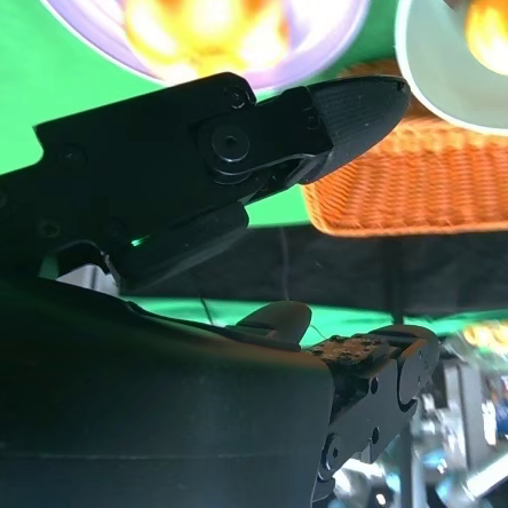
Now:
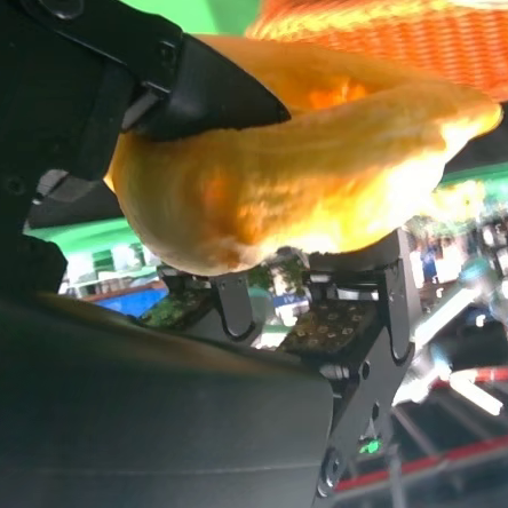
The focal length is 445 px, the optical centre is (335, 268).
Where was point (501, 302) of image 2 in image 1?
out of view
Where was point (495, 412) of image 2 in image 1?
out of view
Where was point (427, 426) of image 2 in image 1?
out of view
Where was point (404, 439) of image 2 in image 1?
out of view
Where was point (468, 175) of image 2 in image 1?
out of view
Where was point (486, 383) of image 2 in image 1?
out of view
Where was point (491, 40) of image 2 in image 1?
out of view
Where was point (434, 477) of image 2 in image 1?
out of view
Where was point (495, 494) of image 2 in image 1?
out of view
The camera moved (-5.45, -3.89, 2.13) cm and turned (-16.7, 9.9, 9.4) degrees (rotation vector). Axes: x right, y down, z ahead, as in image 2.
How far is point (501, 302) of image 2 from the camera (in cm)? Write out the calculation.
In image 1: out of view, so can't triangulate
Estimated depth ~ 114.7 cm
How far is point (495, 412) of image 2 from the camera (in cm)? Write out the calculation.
In image 1: out of view, so can't triangulate
Estimated depth ~ 460.9 cm
